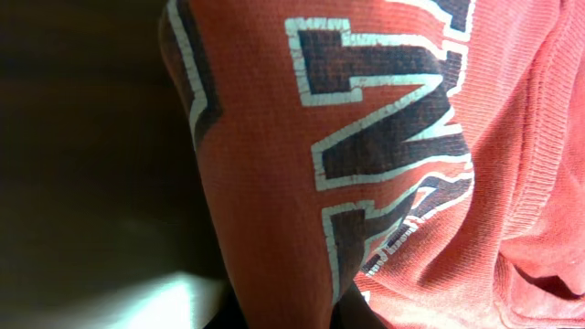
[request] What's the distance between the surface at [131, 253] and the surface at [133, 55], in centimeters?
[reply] Estimated: 5.4cm.
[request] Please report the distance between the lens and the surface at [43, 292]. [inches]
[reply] Somewhere near 3.0in.
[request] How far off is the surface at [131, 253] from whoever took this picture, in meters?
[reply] That's 0.084m.
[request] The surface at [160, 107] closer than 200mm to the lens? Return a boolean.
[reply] True
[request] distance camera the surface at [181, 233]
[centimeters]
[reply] Its depth is about 9.0cm.
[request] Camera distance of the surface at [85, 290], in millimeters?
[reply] It's about 80mm away.
